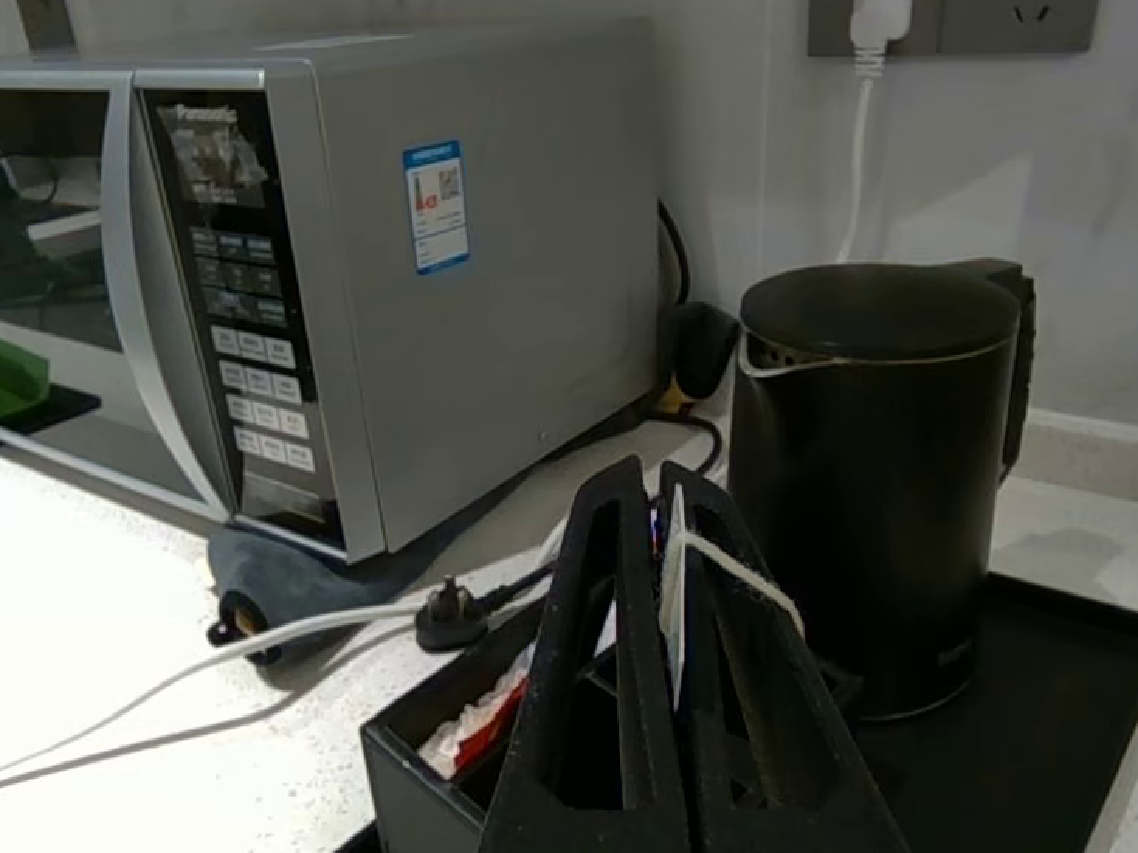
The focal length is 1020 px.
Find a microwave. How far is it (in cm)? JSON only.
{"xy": [304, 236], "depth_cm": 47.9}
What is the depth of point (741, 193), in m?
0.714
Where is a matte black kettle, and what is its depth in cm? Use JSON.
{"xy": [882, 391], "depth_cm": 39.6}
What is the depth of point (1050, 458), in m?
0.661
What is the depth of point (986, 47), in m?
0.577
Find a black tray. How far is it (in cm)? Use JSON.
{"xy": [993, 771], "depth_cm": 43.5}
